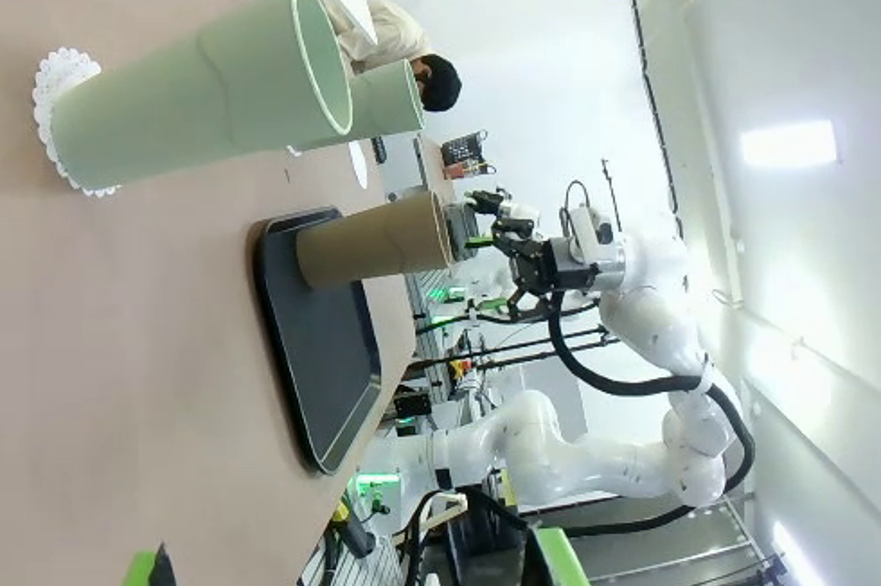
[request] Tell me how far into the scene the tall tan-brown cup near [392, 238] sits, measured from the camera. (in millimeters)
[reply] 647 millimeters
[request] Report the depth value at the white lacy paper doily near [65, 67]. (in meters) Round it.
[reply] 0.35 meters
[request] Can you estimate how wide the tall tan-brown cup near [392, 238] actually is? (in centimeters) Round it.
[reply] 7 centimeters
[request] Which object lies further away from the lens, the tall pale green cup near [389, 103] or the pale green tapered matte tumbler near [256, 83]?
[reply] The tall pale green cup
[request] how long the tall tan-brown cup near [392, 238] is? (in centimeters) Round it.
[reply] 16 centimeters
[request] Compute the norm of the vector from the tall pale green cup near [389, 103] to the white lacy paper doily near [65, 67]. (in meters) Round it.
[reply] 0.42 meters
